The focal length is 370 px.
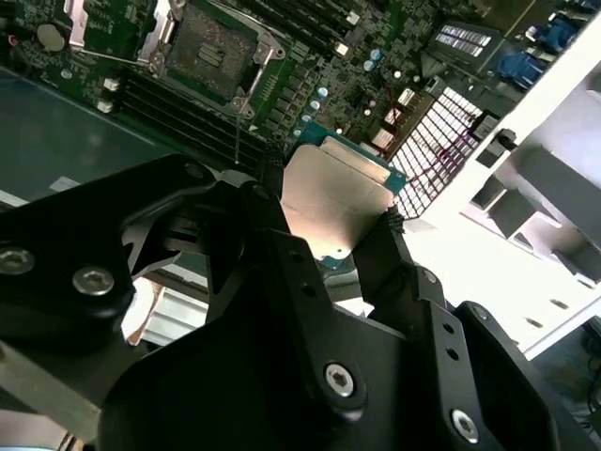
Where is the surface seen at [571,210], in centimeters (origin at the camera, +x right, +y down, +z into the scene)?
(21.2, -1.0, 28.7)

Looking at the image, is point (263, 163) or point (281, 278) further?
point (263, 163)

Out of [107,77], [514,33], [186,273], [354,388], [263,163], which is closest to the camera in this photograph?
[354,388]

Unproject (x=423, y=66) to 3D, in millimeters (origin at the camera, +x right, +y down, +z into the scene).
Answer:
(100, -127, 298)

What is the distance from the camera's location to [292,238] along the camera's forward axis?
0.304 feet

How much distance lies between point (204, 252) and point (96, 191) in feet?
0.11

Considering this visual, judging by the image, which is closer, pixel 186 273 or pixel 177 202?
pixel 177 202

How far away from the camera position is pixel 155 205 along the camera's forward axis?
8.8cm

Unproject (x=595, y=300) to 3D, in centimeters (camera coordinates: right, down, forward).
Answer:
(36.8, 9.5, 45.6)

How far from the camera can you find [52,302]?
0.06 m

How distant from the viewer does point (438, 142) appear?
24.3 cm

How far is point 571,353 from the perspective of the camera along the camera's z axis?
169.9 cm

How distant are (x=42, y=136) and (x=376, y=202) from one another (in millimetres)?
322

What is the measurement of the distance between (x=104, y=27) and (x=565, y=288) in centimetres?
55.3

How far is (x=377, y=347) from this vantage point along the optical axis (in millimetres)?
82

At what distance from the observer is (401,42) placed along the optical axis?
0.946 feet

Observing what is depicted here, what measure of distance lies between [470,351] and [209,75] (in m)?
0.28

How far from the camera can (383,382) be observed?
0.07m

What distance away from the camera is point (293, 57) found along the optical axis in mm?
296

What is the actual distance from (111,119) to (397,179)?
28.1 centimetres

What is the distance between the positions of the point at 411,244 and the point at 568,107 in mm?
192

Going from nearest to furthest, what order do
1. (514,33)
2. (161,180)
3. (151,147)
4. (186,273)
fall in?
(161,180) < (514,33) < (151,147) < (186,273)

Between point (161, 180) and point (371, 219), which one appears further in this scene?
point (371, 219)
